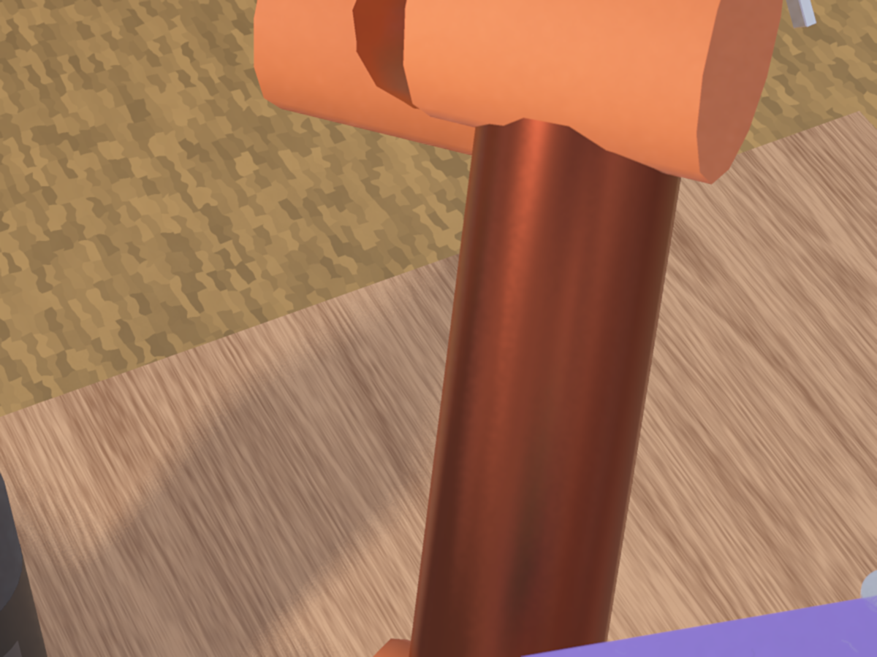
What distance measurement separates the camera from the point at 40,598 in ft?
3.85

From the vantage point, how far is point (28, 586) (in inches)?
39.47

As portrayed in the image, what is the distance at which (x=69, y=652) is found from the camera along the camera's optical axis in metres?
1.15

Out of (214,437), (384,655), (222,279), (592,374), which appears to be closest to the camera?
(592,374)

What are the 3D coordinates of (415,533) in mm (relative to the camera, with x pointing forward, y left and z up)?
(1190, 10, -93)

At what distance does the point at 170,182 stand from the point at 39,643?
180.4cm

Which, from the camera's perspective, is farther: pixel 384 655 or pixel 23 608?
pixel 23 608

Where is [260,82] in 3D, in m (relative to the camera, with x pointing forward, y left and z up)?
(0.948, 0.065, 0.090)

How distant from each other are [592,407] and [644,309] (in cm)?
3.4

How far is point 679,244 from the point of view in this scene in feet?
4.32

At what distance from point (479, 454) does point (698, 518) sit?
0.39m

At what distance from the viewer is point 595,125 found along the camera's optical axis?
2.491 feet

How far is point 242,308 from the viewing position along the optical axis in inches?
104.49

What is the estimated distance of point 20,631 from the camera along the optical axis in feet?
3.26

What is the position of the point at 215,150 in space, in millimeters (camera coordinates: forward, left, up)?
(2831, 241, 194)

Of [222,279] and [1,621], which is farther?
[222,279]

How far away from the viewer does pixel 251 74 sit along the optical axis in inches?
114.97

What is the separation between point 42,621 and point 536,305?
0.45 m

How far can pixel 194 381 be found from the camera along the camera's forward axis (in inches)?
49.80

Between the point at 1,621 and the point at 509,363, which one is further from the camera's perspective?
the point at 1,621

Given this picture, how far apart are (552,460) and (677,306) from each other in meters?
0.49

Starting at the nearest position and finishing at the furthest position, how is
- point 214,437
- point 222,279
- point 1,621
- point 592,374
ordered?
point 592,374 < point 1,621 < point 214,437 < point 222,279

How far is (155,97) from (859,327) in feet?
5.67
